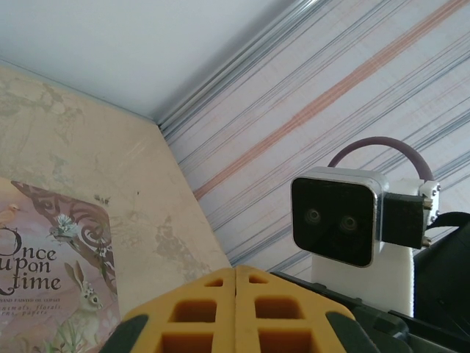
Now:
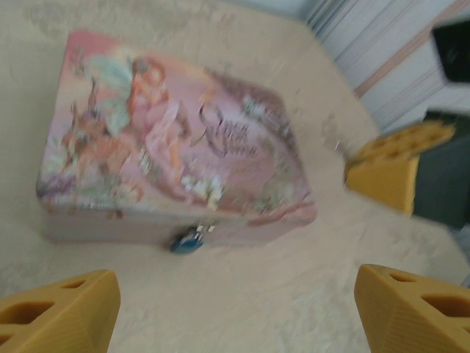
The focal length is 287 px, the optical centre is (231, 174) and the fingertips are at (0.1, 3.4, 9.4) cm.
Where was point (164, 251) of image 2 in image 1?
out of view
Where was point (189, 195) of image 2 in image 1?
out of view
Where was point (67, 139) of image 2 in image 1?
out of view
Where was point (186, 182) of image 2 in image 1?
out of view
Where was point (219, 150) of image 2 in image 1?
[2, 289]
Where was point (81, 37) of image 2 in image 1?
out of view
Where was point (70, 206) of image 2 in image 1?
out of view
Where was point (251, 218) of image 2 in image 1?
out of view
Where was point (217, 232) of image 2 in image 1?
out of view
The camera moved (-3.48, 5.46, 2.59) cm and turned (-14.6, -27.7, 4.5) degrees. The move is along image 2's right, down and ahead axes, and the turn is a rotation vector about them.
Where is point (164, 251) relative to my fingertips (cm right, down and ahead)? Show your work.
Match in image 1: out of view, so can't triangulate
Depth ≈ 28.5 cm
Right of the camera = (x - centre x) * depth / focal length = (164 - 231) * 28.5 / 287 = -6.7 cm
Down from the camera = (y - centre y) * depth / focal length = (251 - 174) * 28.5 / 287 = 7.6 cm
From the fingertips = (right, down, depth) - fingertips = (-6.7, 7.6, 28.5) - (0.1, 3.4, 9.4) = (-6.8, 4.2, 19.1) cm
Between the fingers? no
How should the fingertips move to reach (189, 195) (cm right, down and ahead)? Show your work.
Match in image 1: out of view, so can't triangulate
Depth ≈ 23.1 cm
Right of the camera = (x - centre x) * depth / focal length = (189 - 231) * 23.1 / 287 = -3.4 cm
Down from the camera = (y - centre y) * depth / focal length = (195 - 174) * 23.1 / 287 = 1.7 cm
From the fingertips = (right, down, depth) - fingertips = (-3.4, 1.7, 23.1) - (0.1, 3.4, 9.4) = (-3.5, -1.7, 13.7) cm
Between the fingers? no
